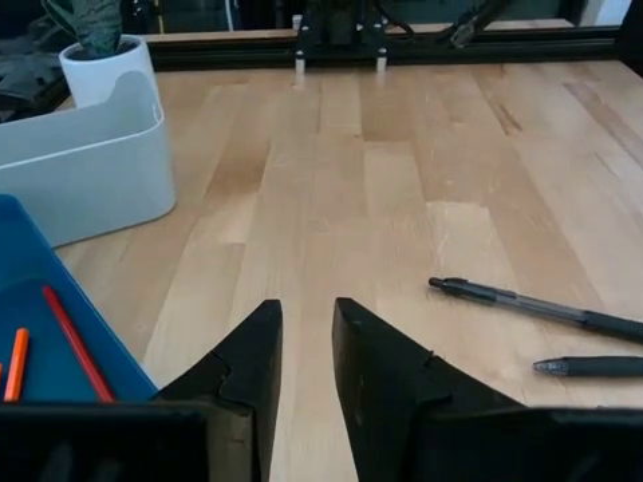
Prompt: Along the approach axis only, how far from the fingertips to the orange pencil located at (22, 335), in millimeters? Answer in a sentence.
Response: The along-axis distance from the fingertips to the orange pencil located at (22, 335) works out to 137 mm.

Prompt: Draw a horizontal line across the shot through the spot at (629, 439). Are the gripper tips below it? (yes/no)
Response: No.

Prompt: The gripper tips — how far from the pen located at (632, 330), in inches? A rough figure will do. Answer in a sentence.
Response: The pen located at (632, 330) lies roughly 10 in from the fingertips.

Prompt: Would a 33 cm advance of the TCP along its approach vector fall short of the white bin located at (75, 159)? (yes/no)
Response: no

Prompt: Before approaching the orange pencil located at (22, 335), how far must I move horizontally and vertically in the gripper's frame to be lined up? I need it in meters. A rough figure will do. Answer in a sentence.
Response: To line the gripper up with the orange pencil located at (22, 335) in its own frame, it should move 0.17 m to the left and 0.09 m down.

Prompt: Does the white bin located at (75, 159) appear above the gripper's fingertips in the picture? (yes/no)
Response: Yes.

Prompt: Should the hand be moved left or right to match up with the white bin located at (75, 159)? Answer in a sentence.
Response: Measured against the claw, the white bin located at (75, 159) lies left.

